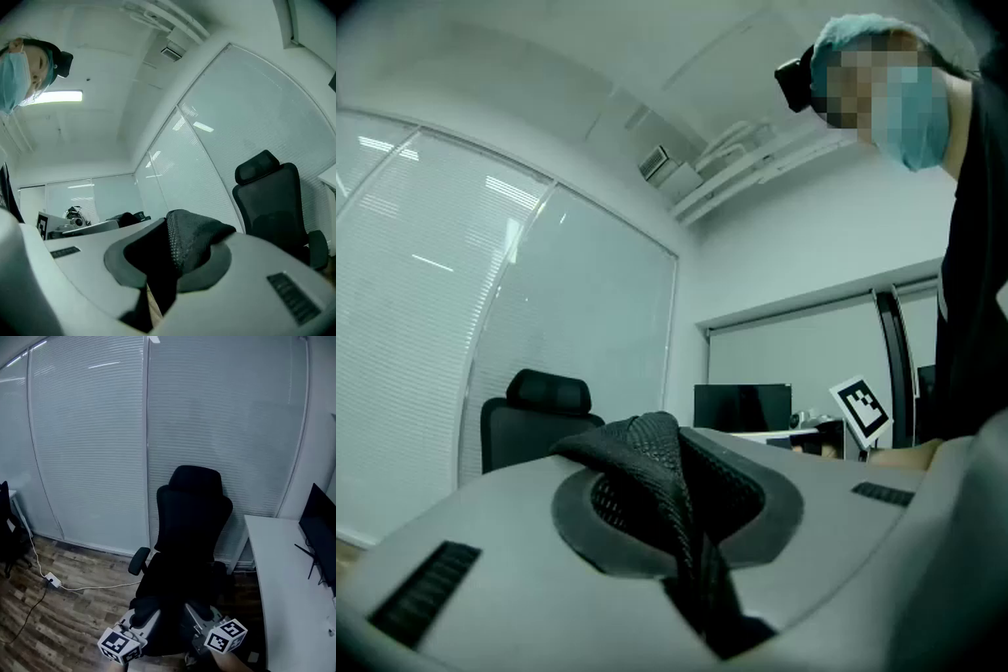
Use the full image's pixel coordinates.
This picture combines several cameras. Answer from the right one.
Quick one: depth of the chair at [533, 422]? Answer: 0.69m.
What's the z-distance of pixel [657, 198] from the camera? Answer: 1.78m.
Does pixel [588, 337] lie farther from the camera than pixel [636, 356]? Reply YES or NO. Answer: NO.
Which is at a greater distance from the camera, pixel [724, 212] or pixel [767, 319]? Answer: Pixel [724, 212].
Find the depth of pixel [609, 179]. Answer: 1.40m.
What is the true 3D distance from pixel [609, 179] to pixel [767, 319]? Answer: 1.78m.
